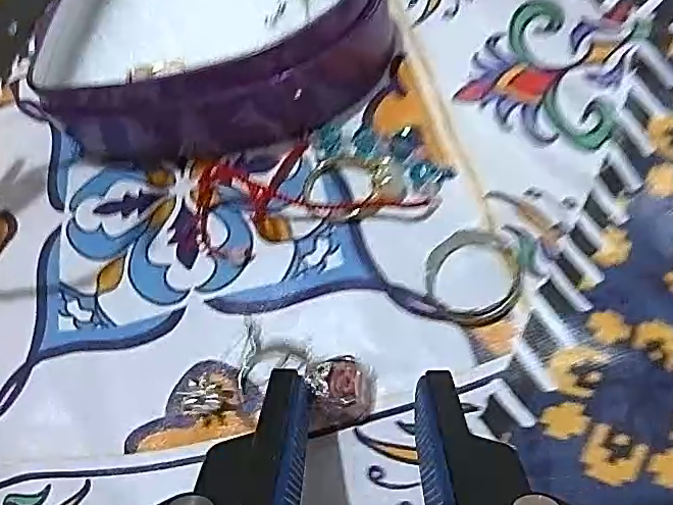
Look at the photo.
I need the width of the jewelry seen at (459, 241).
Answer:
0.022 m.
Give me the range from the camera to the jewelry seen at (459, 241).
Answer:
0.144 m.
